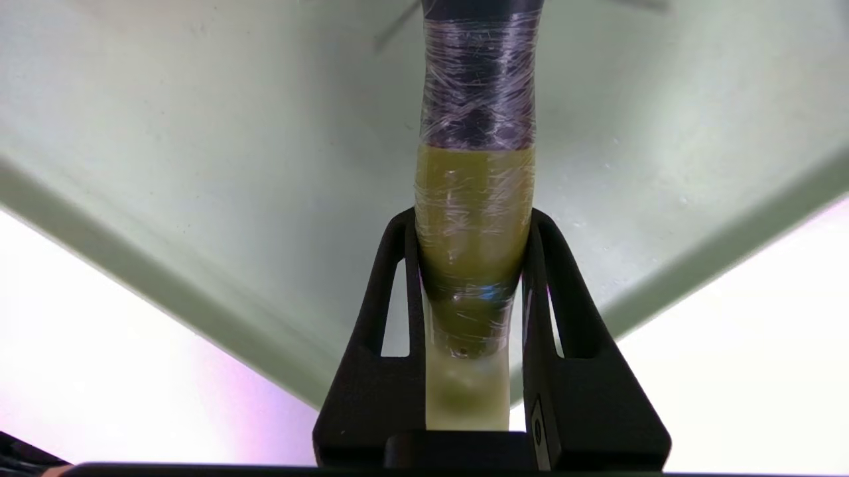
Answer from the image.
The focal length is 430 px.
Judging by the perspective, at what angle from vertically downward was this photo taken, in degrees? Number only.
28
